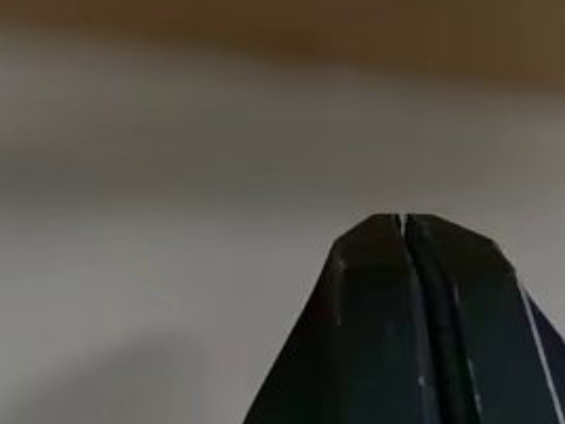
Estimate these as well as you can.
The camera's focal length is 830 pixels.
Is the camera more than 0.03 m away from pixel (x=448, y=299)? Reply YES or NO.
YES
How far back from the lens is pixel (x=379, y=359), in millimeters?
about 65 mm
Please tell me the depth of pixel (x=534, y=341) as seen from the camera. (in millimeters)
about 67 mm
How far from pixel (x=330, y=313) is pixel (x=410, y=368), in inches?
about 0.4 in
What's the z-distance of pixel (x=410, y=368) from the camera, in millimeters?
about 64 mm
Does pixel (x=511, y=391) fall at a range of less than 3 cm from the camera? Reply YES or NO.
NO
